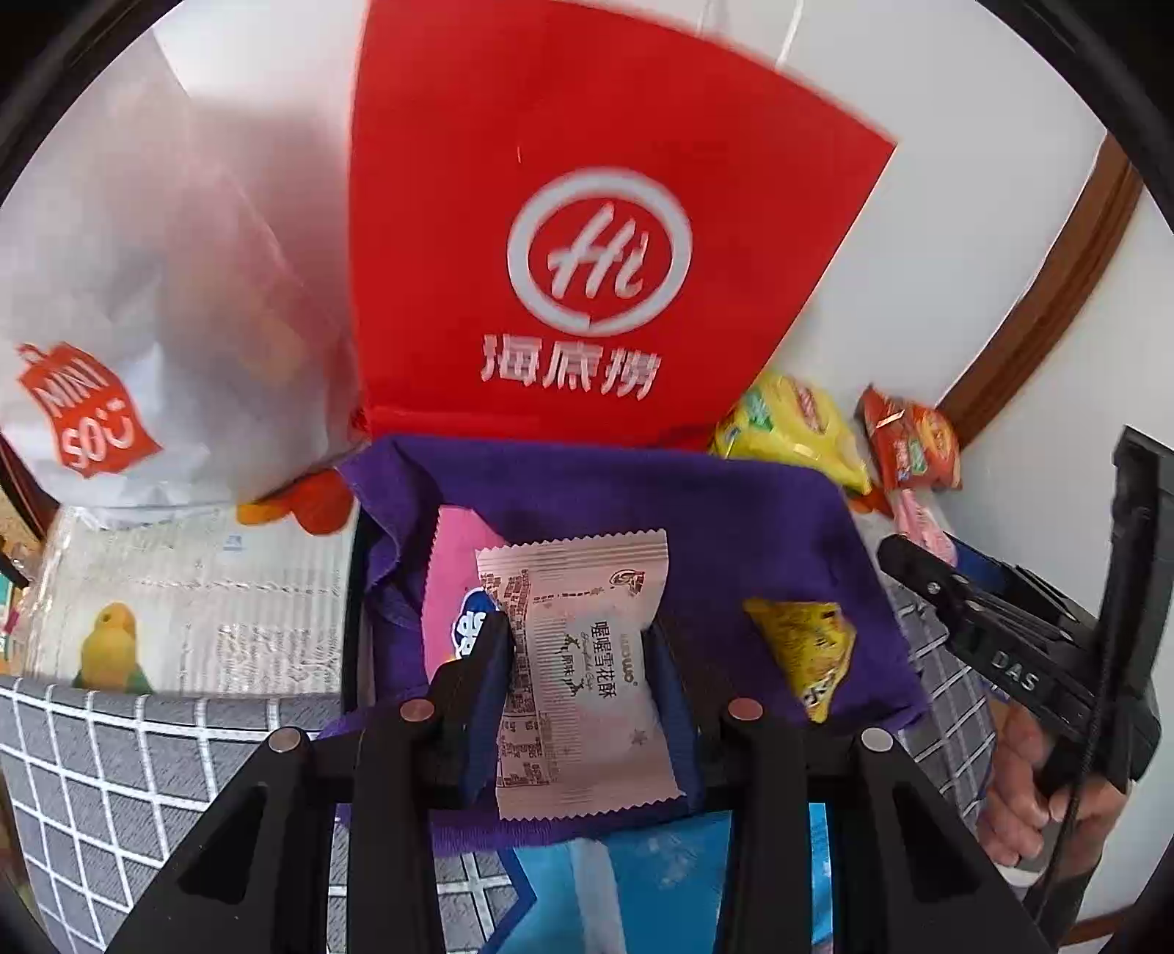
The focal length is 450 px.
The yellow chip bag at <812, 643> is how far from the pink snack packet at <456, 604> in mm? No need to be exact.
about 189 mm
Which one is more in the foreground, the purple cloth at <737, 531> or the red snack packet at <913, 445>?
the purple cloth
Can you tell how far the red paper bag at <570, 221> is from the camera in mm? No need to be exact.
about 162 mm
